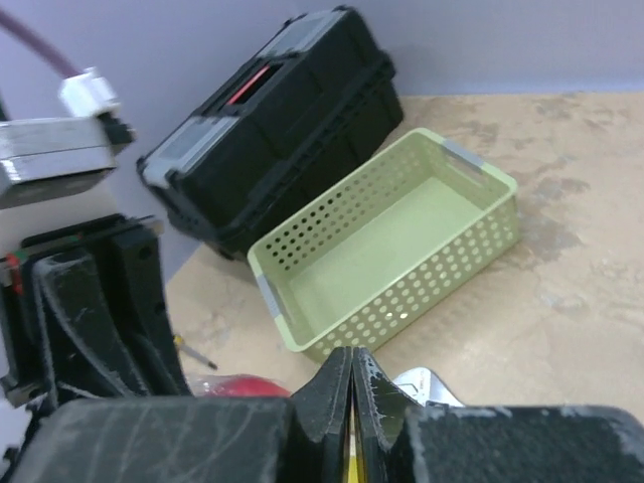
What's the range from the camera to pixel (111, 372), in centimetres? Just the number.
21.7

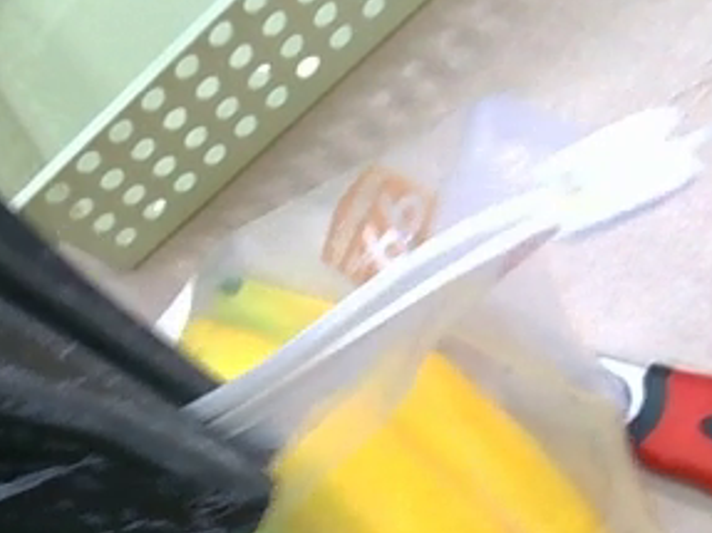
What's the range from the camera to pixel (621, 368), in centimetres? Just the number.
33.6

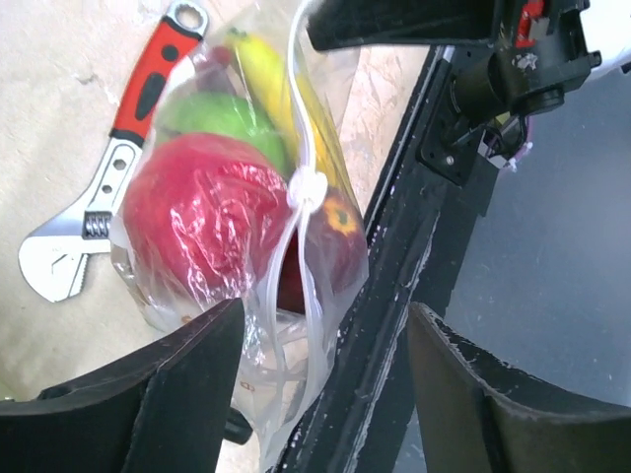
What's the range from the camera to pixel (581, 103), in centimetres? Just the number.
56.7

